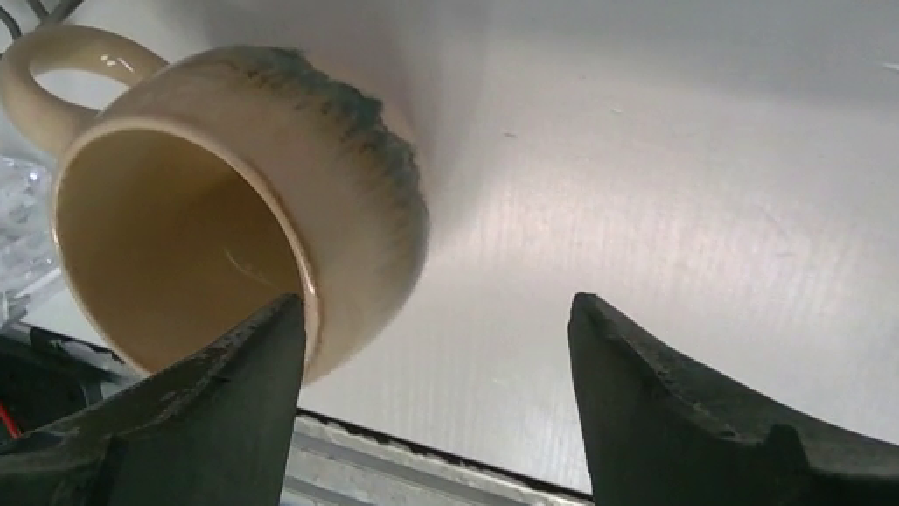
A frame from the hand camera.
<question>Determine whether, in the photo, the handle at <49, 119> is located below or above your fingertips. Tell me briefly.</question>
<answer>The handle at <49, 119> appears above the fingertips in the photo.</answer>
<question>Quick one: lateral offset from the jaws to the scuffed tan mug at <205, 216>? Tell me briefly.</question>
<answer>My estimate is 7.7 centimetres to the left.</answer>
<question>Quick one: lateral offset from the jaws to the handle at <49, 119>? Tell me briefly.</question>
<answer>My estimate is 10.8 centimetres to the left.</answer>
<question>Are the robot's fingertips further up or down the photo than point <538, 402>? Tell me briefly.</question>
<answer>In the photo, the robot's fingertips appear further up.</answer>
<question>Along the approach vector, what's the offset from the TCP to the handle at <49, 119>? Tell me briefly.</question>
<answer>About 6.0 centimetres, forward only.</answer>
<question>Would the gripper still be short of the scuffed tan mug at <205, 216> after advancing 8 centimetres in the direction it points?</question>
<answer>nope</answer>
